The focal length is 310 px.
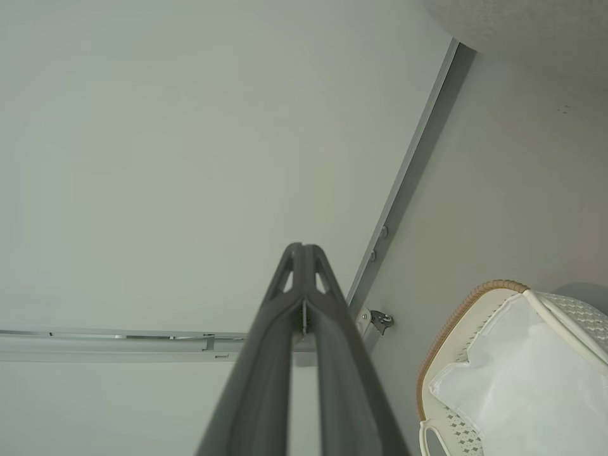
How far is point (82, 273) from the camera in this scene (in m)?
0.757

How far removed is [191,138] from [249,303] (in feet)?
1.661

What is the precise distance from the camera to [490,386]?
0.484 metres

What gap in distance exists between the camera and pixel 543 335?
0.426 m

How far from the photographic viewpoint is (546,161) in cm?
50.0

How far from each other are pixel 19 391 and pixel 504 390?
0.974 meters

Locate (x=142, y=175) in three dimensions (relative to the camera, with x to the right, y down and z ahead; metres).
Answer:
(-0.354, -0.115, 0.664)

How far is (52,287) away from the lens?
762 millimetres

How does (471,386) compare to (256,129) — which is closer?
(471,386)

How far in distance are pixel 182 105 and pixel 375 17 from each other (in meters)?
0.410

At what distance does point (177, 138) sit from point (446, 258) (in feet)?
2.081

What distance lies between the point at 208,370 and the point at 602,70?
2.987 ft

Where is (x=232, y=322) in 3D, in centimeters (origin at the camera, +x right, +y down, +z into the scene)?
(-22.2, 29.2, 95.5)

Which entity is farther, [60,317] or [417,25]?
[60,317]

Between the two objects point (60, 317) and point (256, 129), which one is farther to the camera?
point (60, 317)

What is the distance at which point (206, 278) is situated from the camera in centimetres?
84.5

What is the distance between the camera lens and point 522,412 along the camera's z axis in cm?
44.0

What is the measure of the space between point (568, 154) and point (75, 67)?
2.743 feet

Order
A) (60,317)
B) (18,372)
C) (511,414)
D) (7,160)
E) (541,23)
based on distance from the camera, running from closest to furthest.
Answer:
(541,23), (511,414), (7,160), (18,372), (60,317)

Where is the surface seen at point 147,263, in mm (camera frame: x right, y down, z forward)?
(-402, 93, 786)

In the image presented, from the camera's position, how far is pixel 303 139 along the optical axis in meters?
0.688

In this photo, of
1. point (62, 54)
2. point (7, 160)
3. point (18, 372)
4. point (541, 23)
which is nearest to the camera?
point (541, 23)

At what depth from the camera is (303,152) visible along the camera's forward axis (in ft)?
2.306
